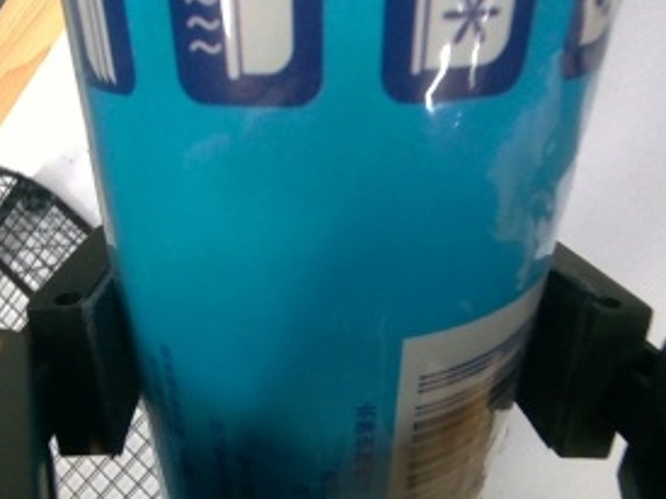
> Is it the spot at (596, 250) or the spot at (369, 471) that's farther from the camera? Return JSON.
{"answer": "spot at (596, 250)"}
> How much distance separates the camera from the spot at (320, 383)? Report lengths in centimetres. Return JSON.
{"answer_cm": 6.5}
> which is nearer, the spot at (405, 444) or the spot at (512, 473)
Return JSON.
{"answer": "spot at (405, 444)"}
> Please estimate how far the spot at (596, 250) lies from the spot at (158, 359). Report lengths in centimetres. Return JSON.
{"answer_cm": 27.3}
> Please report the distance between the lens and the spot at (158, 359). Report lengths in centimetres. Return JSON.
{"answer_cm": 7.1}
> I'm wondering how far the spot at (369, 471) is from the spot at (320, 383). Report lengths in centimetres. Return JSON.
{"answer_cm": 1.7}
